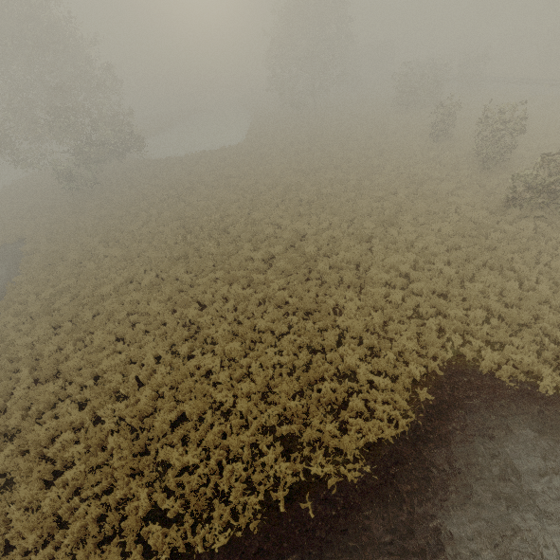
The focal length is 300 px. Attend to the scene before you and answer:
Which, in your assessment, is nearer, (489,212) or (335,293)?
(335,293)

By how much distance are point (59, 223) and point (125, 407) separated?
23.2m

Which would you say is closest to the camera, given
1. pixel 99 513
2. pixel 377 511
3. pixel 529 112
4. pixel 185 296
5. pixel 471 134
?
pixel 377 511

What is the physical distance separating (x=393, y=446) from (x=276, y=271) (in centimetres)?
897

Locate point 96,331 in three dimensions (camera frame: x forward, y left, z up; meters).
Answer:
(13.75, 8.33, -2.31)

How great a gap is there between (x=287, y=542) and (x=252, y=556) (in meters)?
0.87

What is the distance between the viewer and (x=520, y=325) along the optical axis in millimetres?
10649

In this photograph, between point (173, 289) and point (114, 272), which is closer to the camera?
point (173, 289)

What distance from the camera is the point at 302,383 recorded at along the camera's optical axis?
33.4ft

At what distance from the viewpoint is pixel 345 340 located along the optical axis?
1122 cm

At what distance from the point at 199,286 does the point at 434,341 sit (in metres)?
10.6

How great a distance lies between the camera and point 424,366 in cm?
1011

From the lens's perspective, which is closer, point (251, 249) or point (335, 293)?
point (335, 293)

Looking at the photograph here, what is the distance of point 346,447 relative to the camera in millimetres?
8406

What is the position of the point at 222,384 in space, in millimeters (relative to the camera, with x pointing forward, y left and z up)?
(11007, 2098, -3779)

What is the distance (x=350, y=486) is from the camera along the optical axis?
25.8ft

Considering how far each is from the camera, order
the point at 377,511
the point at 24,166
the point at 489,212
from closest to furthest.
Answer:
the point at 377,511 < the point at 489,212 < the point at 24,166
